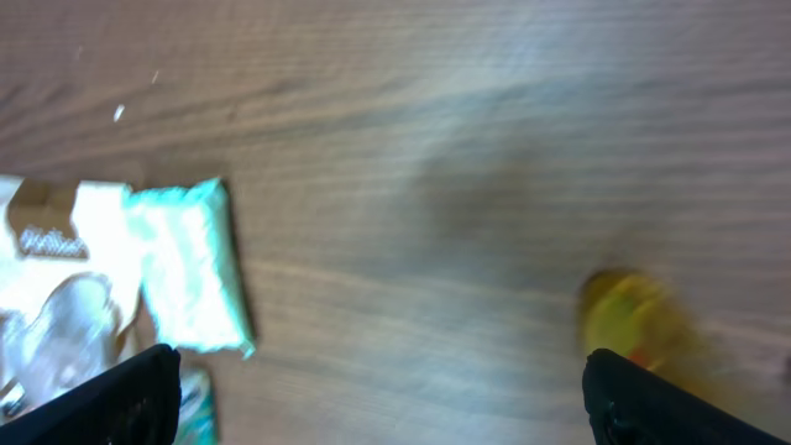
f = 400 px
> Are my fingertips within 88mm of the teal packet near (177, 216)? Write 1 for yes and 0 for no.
0
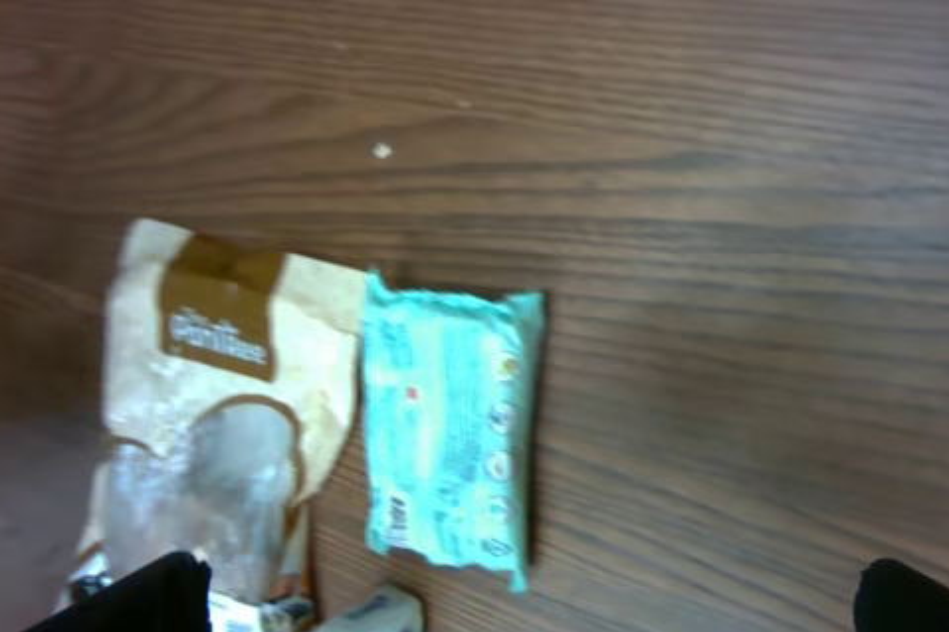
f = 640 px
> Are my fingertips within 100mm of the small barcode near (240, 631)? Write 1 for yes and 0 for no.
0
